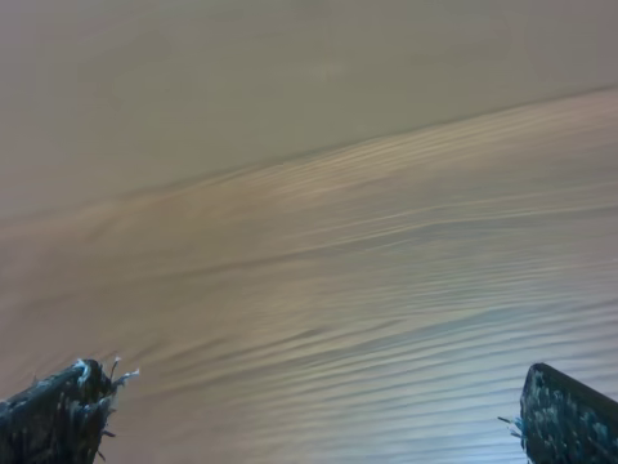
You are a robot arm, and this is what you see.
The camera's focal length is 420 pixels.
Camera-wise, the surface at [107, 353] or the surface at [195, 424], which is closer?
Answer: surface at [195, 424]
Camera-wise, the surface at [197, 424] or the surface at [224, 302], which is closer?
Answer: surface at [197, 424]
Camera-wise, the surface at [358, 349] or the surface at [567, 422], which is closer?
Answer: surface at [567, 422]
How far apart, point to point, are the surface at [403, 84] and the surface at [358, 349]? Report lengths in centimetres. Round it.
Answer: 30
